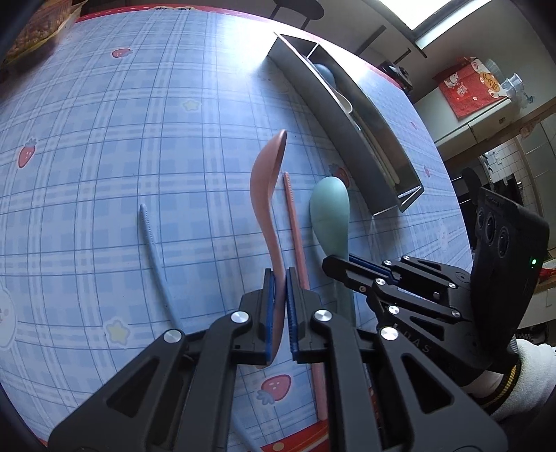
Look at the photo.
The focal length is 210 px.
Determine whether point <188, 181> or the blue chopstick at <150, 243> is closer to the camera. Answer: The blue chopstick at <150, 243> is nearer the lens.
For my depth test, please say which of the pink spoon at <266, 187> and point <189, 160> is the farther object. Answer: I'd go with point <189, 160>.
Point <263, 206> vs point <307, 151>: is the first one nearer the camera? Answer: Yep.
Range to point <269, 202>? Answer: About 0.115 m.
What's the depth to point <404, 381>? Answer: Somewhere near 0.042 m.
